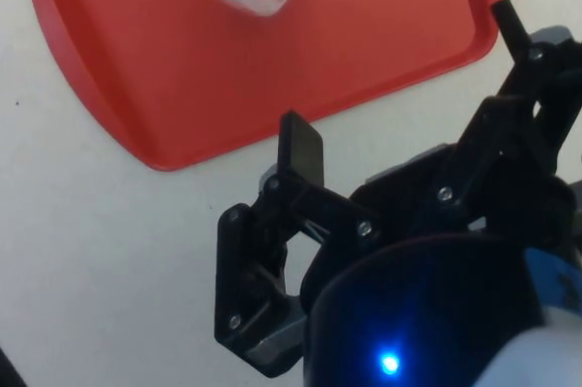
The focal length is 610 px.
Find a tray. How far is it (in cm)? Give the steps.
Pixel: (383, 15)
Edges: (45, 37), (495, 37)
Apparent size = 495 − 45 = 450 px
True size ≈ 39.3 cm
Depth = focal length × true size ÷ apparent size = 610 × 39.3 ÷ 450 = 53.3 cm
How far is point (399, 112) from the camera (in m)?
0.585
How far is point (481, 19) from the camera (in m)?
0.547
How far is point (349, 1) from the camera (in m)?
0.547
